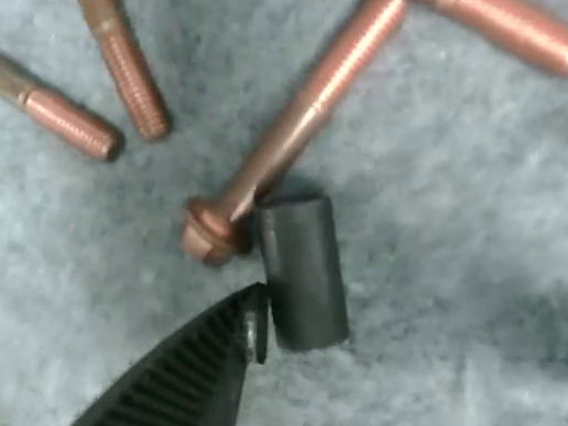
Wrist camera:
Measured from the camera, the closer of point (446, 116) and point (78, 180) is point (446, 116).
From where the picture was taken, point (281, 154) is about 12 cm away.
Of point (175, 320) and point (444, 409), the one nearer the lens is point (444, 409).
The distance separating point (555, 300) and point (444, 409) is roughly 4 cm.
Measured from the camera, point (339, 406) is 13 cm away.
